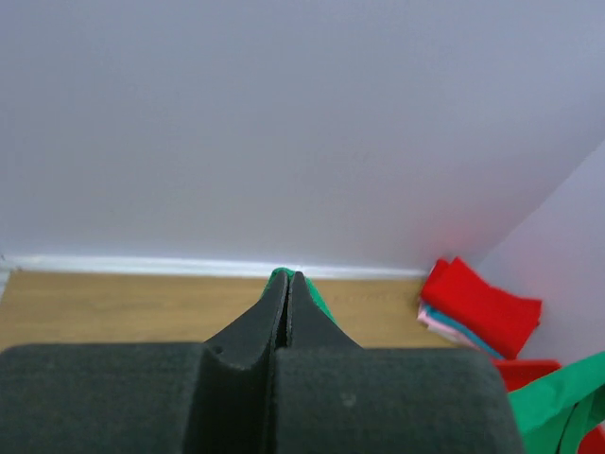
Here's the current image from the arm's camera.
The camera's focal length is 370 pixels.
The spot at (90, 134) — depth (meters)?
0.561 m.
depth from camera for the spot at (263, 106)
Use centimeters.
59.1 cm.
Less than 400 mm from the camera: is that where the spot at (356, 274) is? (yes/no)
No.
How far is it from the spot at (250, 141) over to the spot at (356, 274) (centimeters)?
47.8 cm.
